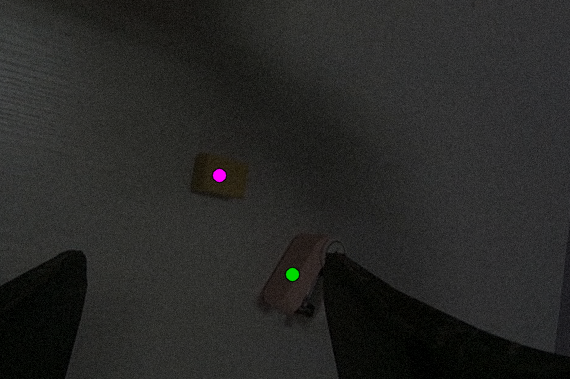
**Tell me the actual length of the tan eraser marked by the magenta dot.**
Approx. 3.5 centimetres

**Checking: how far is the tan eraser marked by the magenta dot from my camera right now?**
Approx. 28.8 centimetres

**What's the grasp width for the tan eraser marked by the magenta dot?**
Approx. 2.5 centimetres

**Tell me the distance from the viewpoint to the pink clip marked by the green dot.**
Approx. 32.3 centimetres

